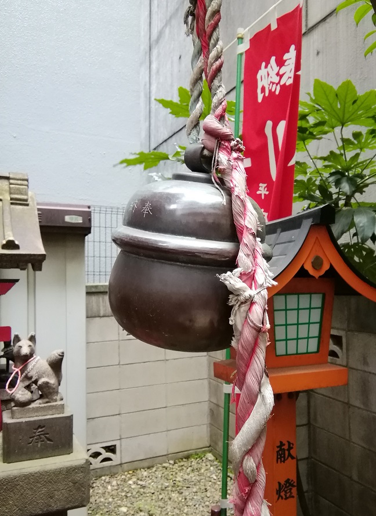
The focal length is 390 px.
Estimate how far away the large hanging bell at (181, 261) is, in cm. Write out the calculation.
Endpoints: (190, 144), (175, 351)
Actual span ~ 28.3 cm
Span in pixels = sqrt((190 - 175)**2 + (351 - 144)**2) = 208 px
Distance = focal length * actual span / span in pixels = 390 * 28.3 / 208 = 53.1 cm
